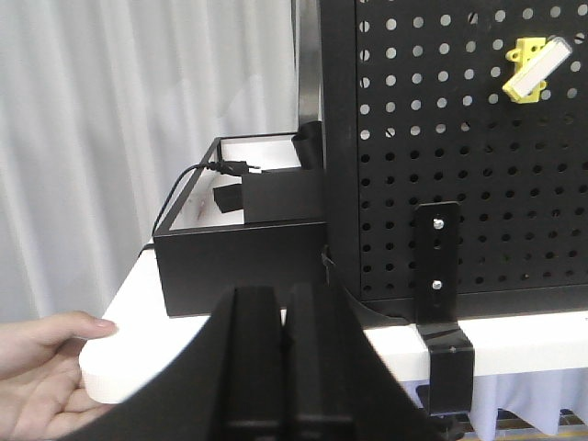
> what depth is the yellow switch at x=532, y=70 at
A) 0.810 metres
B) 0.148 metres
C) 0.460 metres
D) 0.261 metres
D
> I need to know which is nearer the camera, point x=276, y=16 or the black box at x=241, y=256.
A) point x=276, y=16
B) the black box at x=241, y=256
B
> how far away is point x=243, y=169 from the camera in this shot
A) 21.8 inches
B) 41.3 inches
A
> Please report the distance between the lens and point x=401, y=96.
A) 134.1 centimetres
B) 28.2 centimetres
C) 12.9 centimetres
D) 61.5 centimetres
B
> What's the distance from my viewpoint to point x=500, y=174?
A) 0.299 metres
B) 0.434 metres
A
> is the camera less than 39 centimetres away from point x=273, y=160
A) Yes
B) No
B
